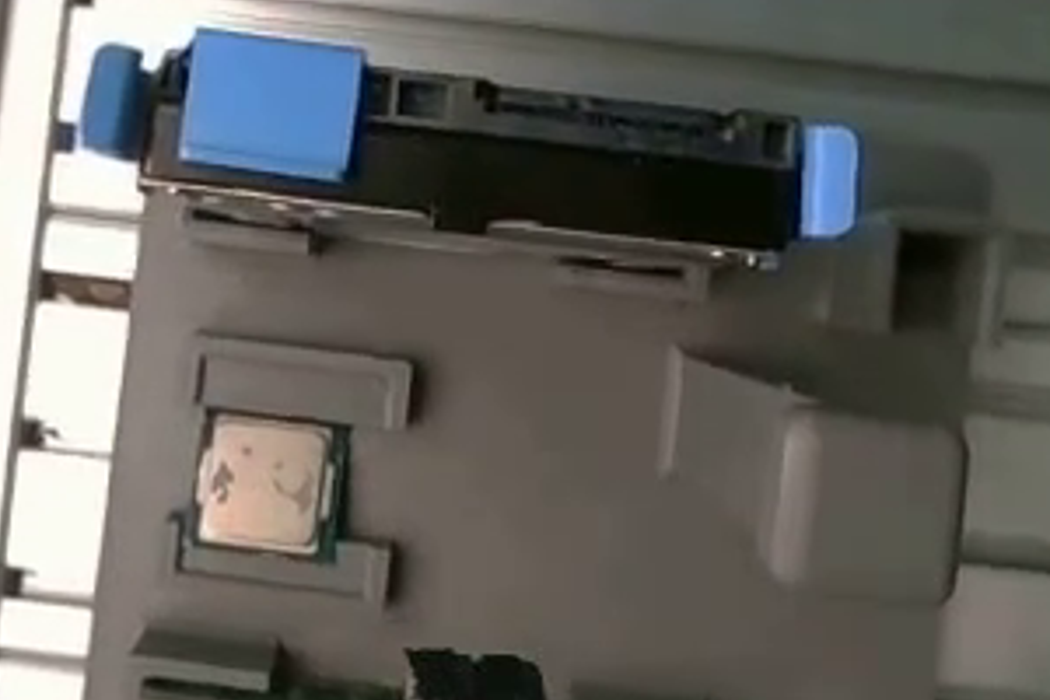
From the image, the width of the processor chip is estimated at 3.5 centimetres.
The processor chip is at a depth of 35.1 centimetres.
